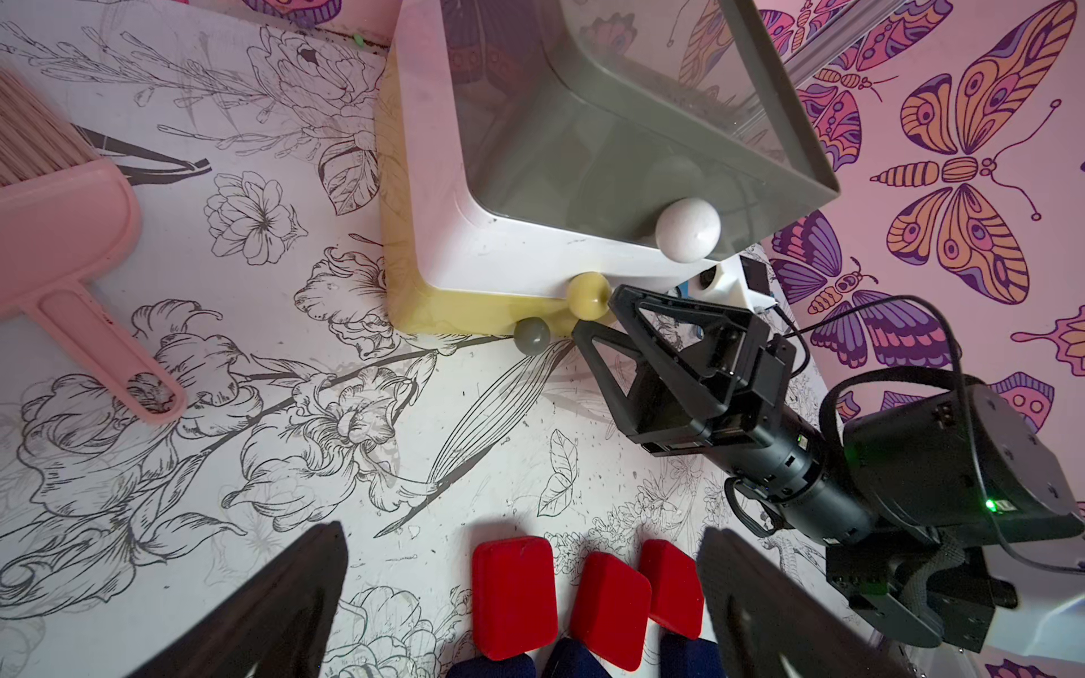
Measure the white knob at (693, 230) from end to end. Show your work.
Real size ≈ 3.0 cm
Edge pixels: (655, 230), (720, 230)
Apparent size = 720 - 655 = 65 px
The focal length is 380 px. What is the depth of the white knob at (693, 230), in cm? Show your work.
Distance = focal length · real size / apparent size = 380 · 3.0 / 65 = 17.5 cm
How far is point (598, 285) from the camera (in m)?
0.240
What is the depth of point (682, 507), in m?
0.366
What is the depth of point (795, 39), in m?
0.579
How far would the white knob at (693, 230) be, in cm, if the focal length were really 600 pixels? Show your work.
Distance = focal length · real size / apparent size = 600 · 3.0 / 65 = 27.7 cm
